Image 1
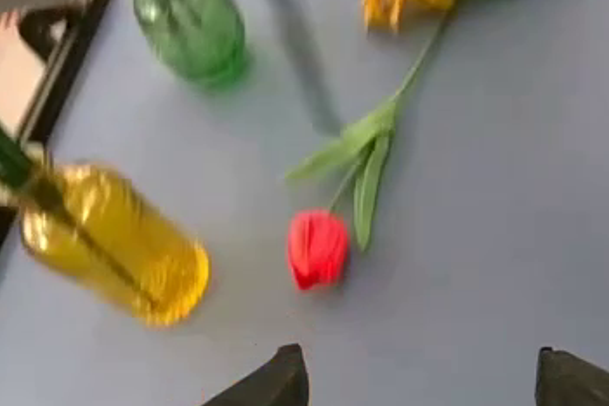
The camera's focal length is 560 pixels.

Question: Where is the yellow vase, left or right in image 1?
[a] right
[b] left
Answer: b

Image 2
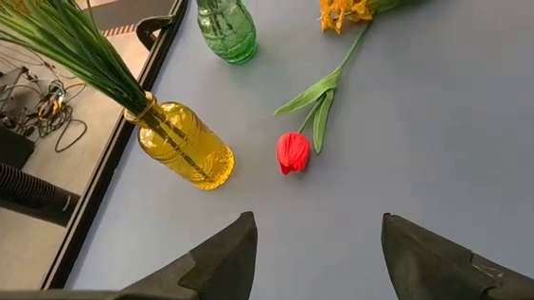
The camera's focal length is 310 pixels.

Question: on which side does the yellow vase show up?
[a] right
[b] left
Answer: b

